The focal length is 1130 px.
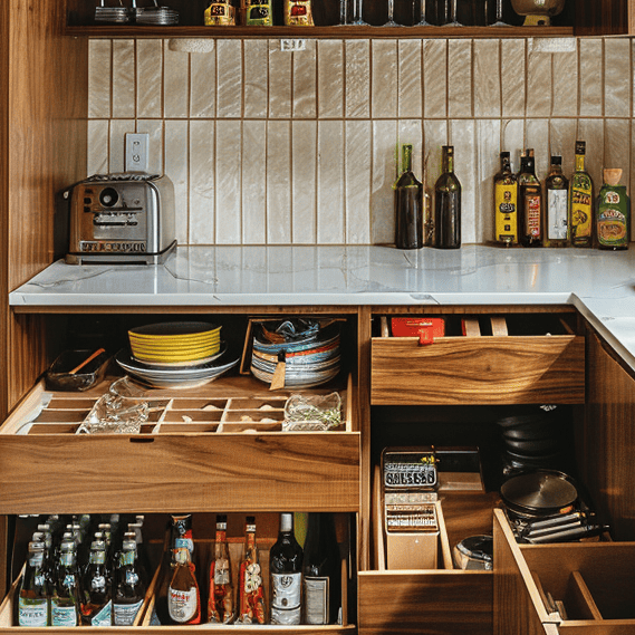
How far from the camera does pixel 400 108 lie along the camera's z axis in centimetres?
312

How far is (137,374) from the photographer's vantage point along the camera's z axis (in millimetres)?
2633

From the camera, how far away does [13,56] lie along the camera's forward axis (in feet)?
8.02

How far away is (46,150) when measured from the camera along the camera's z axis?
275 cm

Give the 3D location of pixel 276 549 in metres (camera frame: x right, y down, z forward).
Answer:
(-0.09, 0.49, 2.43)

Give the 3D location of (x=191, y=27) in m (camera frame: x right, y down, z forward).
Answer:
(-0.32, -0.73, 2.86)

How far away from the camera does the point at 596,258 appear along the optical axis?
288 cm

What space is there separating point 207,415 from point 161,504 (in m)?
0.24

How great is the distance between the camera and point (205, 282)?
2.59m

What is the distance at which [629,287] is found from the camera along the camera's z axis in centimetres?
249

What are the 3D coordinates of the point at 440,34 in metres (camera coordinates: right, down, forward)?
(0.31, -0.71, 2.79)

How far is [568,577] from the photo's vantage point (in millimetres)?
1873

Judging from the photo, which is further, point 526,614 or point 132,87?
point 132,87

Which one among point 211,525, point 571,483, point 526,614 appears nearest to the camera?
point 526,614

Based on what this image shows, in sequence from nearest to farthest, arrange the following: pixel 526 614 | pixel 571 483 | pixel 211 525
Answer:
pixel 526 614, pixel 571 483, pixel 211 525

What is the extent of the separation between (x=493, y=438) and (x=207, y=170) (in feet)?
3.55

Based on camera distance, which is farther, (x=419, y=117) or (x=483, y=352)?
(x=419, y=117)

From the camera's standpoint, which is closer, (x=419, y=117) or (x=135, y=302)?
(x=135, y=302)

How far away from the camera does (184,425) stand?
236cm

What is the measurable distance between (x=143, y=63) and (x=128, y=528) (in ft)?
4.42

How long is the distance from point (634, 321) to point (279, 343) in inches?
33.4

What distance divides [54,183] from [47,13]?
1.35 ft

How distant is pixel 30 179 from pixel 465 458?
1.23 meters
